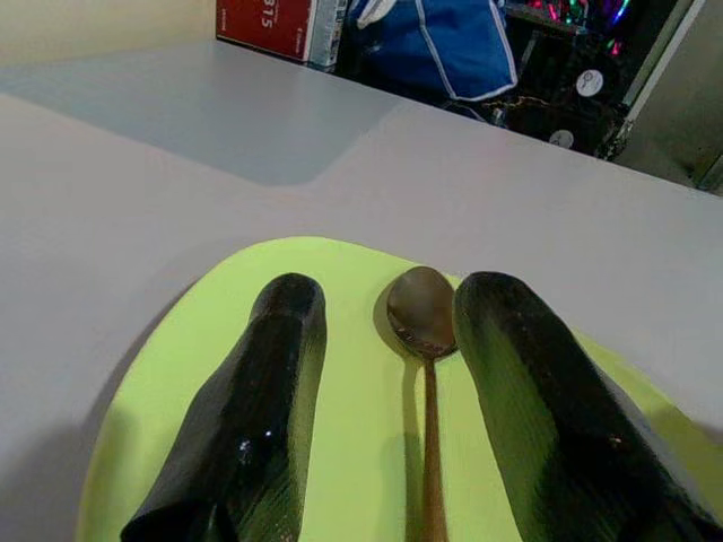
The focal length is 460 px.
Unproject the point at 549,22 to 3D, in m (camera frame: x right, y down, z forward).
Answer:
(0.364, -0.472, 0.878)

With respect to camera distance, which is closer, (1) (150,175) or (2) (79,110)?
(1) (150,175)

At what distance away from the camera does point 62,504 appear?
0.133m

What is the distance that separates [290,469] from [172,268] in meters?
0.186

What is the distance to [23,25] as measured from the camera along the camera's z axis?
1.477 feet

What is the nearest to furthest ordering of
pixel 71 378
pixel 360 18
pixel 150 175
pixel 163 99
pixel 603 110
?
pixel 71 378, pixel 150 175, pixel 163 99, pixel 360 18, pixel 603 110

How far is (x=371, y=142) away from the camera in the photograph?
45.3 cm

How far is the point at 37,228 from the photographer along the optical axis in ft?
0.757

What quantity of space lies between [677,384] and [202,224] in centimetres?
27.5

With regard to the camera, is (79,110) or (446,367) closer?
(446,367)

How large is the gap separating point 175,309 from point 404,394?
0.331 feet

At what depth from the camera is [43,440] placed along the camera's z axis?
147 mm

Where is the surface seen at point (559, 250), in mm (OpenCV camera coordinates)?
(152, -13, 349)

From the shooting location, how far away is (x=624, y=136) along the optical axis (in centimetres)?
90.6

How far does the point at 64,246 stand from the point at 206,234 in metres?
0.068

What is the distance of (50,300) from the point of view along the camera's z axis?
195 millimetres

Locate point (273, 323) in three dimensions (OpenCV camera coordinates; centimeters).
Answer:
(-1.5, 1.0, 8.1)

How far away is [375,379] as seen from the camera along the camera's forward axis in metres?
0.196

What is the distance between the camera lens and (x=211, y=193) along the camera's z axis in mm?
300

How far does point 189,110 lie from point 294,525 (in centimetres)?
41.8

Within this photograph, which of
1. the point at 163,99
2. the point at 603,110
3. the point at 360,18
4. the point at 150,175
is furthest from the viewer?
the point at 603,110

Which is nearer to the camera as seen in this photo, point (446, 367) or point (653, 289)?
point (446, 367)

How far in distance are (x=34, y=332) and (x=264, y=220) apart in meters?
0.138
